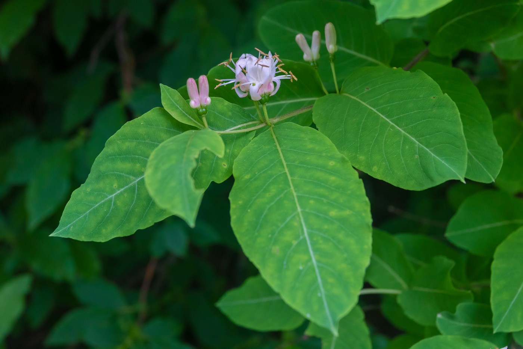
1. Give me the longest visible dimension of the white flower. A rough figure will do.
Around 1 inch, longest side.
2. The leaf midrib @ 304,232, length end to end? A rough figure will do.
Best guess, 2 inches.
